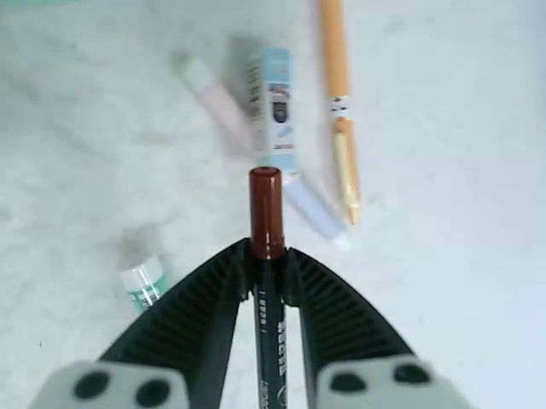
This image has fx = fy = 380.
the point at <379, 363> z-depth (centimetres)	7.9
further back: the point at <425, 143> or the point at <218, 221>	point at <425, 143>
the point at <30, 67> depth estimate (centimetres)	16.1
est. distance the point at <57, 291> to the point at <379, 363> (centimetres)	16.8
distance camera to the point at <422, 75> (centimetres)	23.0
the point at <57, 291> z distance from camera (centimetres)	18.6
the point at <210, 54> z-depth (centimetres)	18.5
